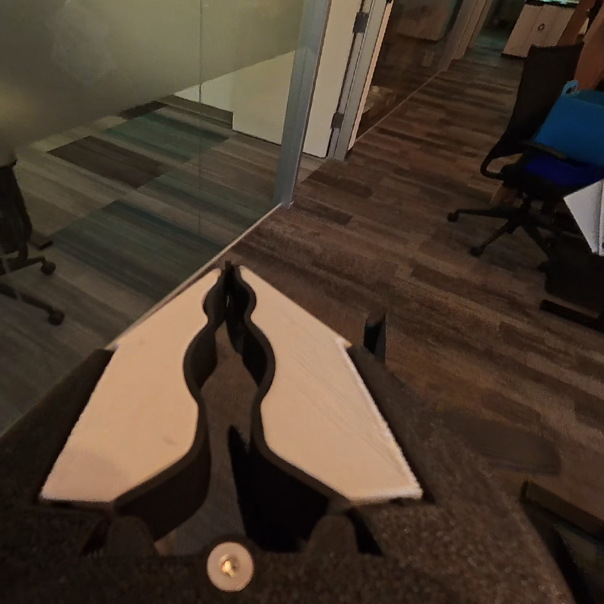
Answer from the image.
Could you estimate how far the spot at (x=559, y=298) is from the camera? 252.3 centimeters
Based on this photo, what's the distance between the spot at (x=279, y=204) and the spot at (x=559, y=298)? 172.5 centimeters
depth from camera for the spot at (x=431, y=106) 490.0 centimeters
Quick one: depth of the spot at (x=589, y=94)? 247.8 centimeters
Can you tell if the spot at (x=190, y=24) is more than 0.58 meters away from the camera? yes
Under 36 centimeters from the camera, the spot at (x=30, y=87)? no
